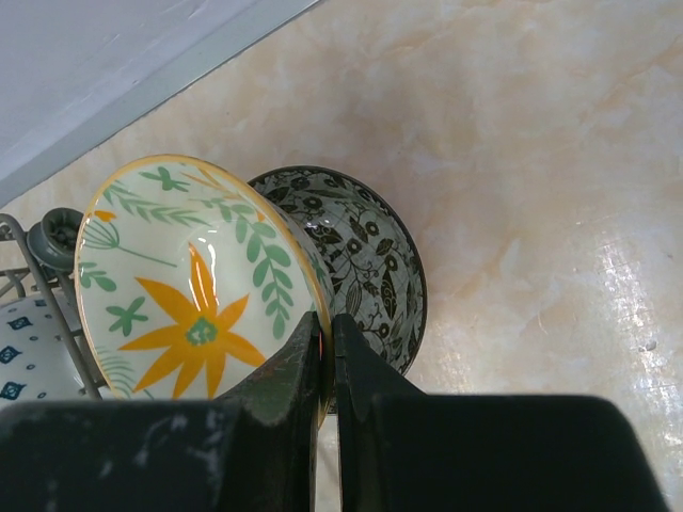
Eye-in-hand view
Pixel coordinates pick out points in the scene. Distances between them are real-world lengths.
spatial distance pixel 535,98 to pixel 205,70 - 197 mm
yellow-flower bowl (x, y) - 192,288
range to pixel 70,75 - 278 mm
dark floral bowl (x, y) - 368,256
